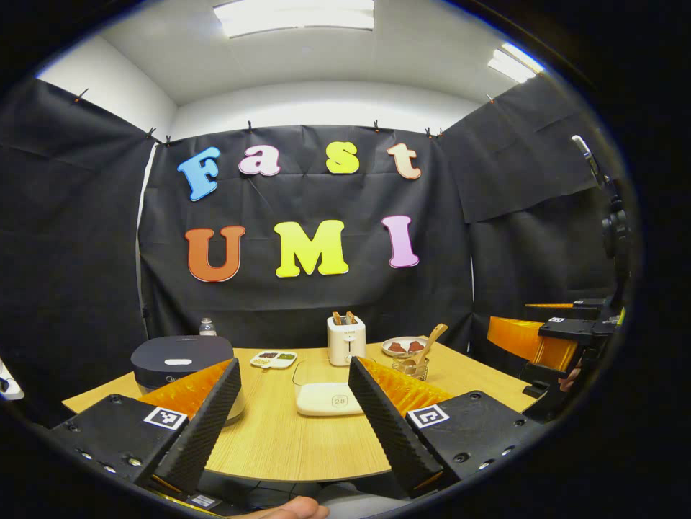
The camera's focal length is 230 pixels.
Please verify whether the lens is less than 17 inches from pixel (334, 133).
no
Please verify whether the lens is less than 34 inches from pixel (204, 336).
yes
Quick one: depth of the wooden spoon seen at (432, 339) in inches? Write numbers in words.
nineteen inches
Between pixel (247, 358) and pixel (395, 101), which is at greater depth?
pixel (395, 101)
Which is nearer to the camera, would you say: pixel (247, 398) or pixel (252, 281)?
pixel (247, 398)
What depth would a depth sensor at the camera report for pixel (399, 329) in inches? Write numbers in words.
forty-one inches
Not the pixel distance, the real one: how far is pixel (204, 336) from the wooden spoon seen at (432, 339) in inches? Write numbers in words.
twenty-one inches
